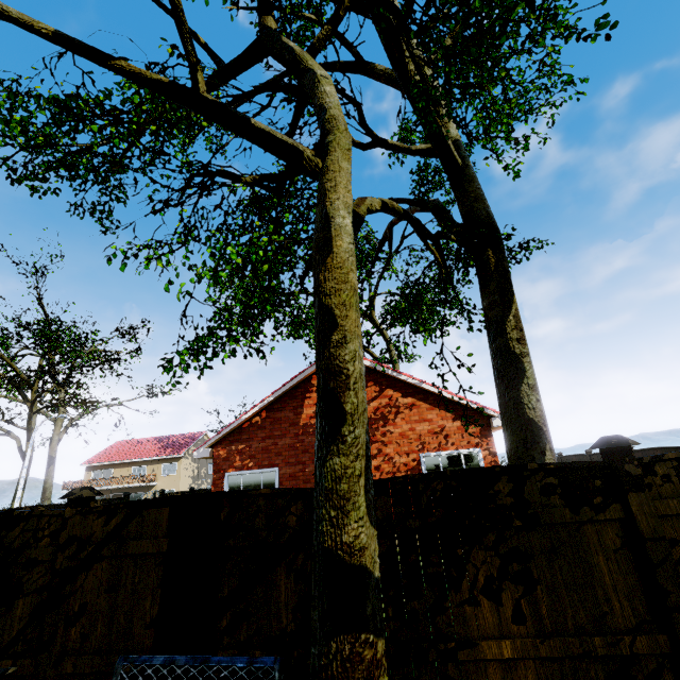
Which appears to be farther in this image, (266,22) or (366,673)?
(266,22)

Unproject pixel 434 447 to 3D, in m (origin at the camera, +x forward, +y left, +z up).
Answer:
(11.62, -3.22, -3.69)

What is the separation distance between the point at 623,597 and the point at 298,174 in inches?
223

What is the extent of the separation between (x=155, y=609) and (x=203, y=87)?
579cm

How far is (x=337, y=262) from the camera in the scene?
2.81 metres

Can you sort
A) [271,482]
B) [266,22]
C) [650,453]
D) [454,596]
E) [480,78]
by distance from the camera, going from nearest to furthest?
[454,596] < [266,22] < [480,78] < [271,482] < [650,453]

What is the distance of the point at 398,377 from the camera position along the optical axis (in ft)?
40.6

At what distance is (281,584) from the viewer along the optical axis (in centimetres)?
352

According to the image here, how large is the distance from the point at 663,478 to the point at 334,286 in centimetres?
376

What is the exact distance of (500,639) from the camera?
10.2 feet

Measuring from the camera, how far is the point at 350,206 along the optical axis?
10.6 feet

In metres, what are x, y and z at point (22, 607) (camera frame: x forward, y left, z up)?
(3.81, 3.56, -3.00)

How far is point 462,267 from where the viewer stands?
9547mm

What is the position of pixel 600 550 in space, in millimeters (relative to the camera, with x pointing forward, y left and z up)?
(3227, -2475, -2001)

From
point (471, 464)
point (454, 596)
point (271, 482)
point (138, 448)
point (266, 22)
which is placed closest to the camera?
point (454, 596)

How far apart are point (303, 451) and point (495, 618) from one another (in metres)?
9.59

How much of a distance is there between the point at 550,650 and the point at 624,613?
0.74 meters

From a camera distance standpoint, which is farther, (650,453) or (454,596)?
(650,453)

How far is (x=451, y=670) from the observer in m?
3.08

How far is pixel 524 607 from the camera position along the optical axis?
3.16 metres

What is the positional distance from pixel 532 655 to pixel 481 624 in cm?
44

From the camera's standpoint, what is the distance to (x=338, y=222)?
2.99 meters

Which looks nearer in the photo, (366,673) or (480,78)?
(366,673)
